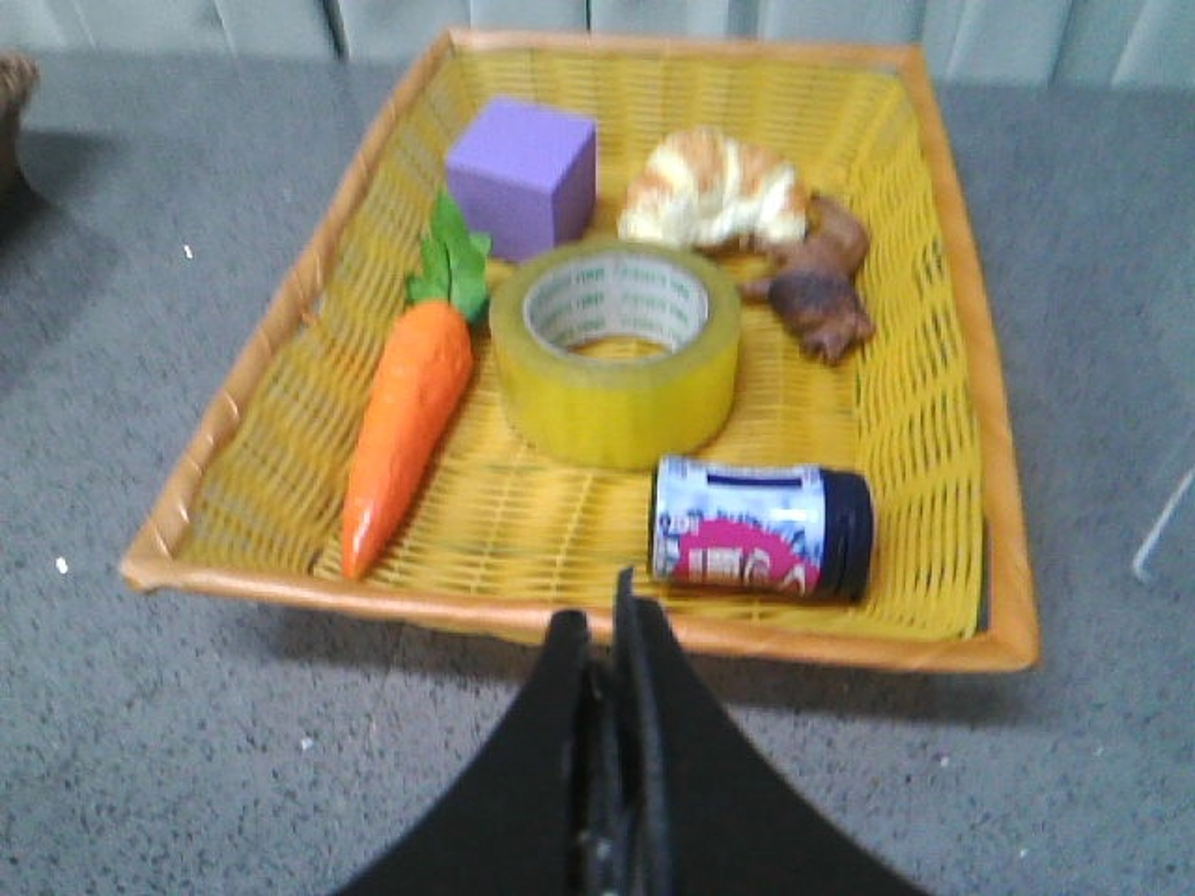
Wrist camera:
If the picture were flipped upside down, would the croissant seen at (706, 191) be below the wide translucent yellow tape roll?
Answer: yes
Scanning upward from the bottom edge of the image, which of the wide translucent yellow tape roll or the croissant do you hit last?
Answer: the croissant
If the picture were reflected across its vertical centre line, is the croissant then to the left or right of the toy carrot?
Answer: left
